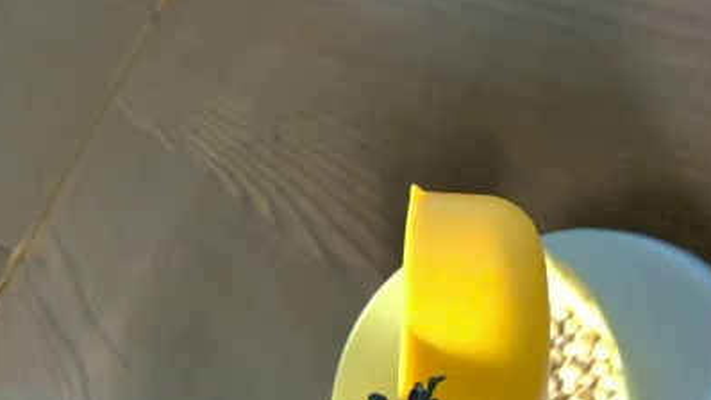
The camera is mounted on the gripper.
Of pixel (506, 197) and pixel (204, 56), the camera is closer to pixel (506, 197).
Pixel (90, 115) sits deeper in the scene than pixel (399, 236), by 0.489 m.
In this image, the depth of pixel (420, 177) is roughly 0.368 m.
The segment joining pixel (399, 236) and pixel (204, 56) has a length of 0.419 m.
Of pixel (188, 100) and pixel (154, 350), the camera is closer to pixel (154, 350).
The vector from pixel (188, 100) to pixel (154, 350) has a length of 0.288 m.
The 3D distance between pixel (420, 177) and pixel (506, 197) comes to 0.067 m.
